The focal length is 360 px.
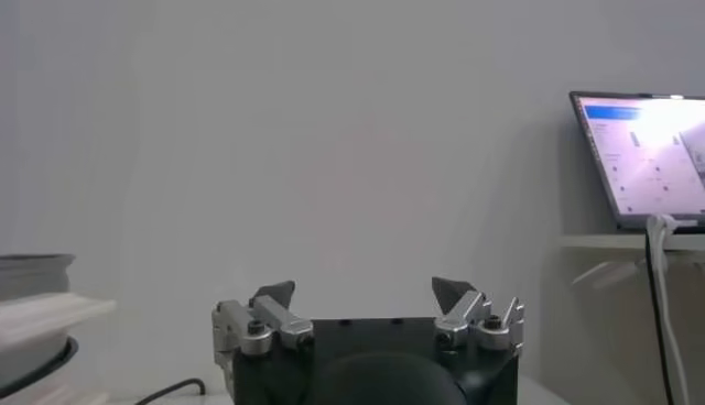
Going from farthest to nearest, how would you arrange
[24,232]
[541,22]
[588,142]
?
[541,22] → [588,142] → [24,232]

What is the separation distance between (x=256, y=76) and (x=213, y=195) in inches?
8.01

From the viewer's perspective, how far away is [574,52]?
68.1cm

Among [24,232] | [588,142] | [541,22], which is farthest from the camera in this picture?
[541,22]

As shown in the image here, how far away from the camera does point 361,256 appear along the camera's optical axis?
1.932ft

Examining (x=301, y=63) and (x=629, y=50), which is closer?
(x=301, y=63)

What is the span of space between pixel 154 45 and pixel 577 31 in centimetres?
75.3

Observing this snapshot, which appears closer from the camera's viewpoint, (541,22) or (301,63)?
(301,63)

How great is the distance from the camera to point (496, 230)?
2.048ft

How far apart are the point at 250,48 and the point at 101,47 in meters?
0.219

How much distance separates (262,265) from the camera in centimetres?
56.7

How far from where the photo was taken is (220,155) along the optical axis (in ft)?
1.864

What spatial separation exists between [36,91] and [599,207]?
36.87 inches

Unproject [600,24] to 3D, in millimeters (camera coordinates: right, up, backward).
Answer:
(476, 357, -695)

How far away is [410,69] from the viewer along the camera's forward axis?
628 mm

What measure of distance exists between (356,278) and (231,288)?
7.64 inches

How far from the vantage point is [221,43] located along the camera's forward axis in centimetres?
57.8

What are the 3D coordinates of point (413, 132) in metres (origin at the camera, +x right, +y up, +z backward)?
(0.100, 0.130, -0.618)

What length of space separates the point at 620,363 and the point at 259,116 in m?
0.747

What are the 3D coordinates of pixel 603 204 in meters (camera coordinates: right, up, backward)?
(0.453, 0.009, -0.657)

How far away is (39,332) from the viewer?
0.195m

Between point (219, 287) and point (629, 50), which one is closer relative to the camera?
point (219, 287)

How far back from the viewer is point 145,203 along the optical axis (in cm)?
54.6
